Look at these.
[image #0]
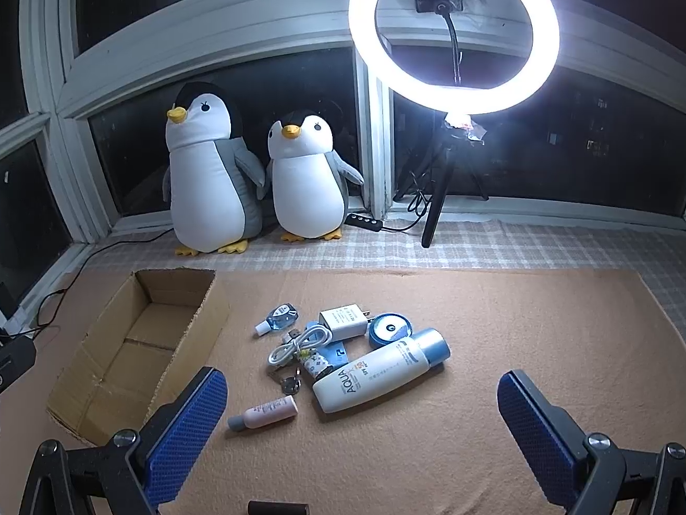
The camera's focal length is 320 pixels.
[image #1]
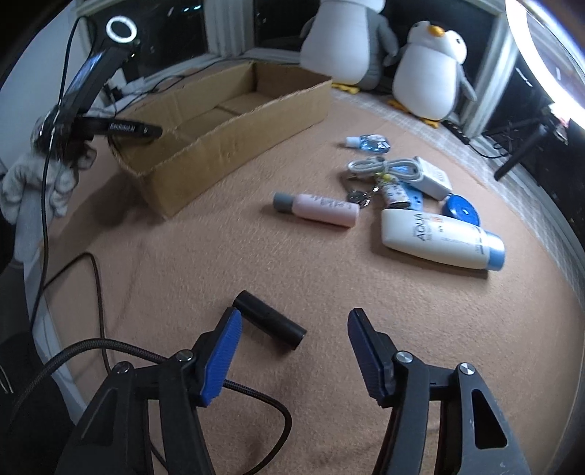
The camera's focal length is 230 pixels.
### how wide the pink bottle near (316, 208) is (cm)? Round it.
2 cm.

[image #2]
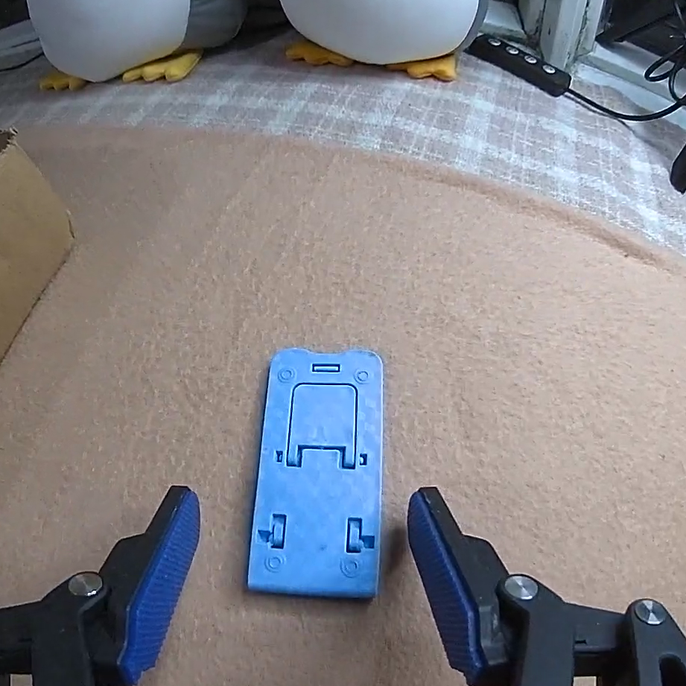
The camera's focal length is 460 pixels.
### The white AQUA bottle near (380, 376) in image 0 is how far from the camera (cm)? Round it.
30 cm.

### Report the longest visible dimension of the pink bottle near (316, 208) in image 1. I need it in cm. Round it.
7 cm.

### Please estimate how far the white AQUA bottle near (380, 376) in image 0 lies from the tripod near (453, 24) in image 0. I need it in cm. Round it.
48 cm.

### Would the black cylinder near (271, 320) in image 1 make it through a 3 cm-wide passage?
Yes.

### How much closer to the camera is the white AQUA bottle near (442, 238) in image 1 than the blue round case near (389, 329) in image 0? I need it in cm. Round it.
20 cm.

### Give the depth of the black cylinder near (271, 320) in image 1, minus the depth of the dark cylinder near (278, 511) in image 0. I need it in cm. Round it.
-7 cm.

